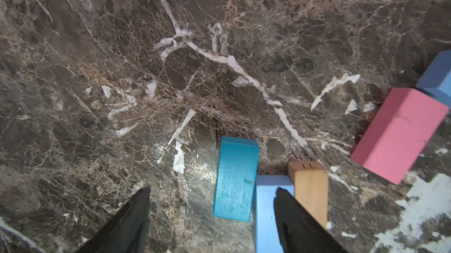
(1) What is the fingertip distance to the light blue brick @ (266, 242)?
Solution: 82mm
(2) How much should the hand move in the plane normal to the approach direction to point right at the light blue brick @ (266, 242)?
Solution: 44mm right and 68mm down
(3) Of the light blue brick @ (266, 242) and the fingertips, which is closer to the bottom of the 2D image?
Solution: The light blue brick @ (266, 242)
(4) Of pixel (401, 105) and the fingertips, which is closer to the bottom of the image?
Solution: The fingertips
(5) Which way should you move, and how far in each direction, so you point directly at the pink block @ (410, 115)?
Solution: 137mm right and 29mm up
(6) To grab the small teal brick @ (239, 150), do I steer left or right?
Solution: Right
